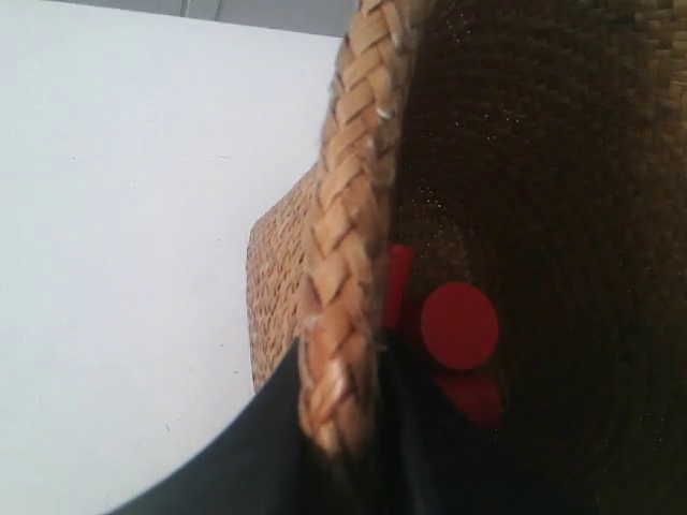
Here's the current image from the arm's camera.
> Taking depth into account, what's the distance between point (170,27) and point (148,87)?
That's roughly 7.4 centimeters.
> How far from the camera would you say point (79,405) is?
32.5 centimeters, roughly.
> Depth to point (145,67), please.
That's 45.0 centimeters.
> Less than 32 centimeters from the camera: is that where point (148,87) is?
Nope
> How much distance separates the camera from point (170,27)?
That's 48.0 centimeters.
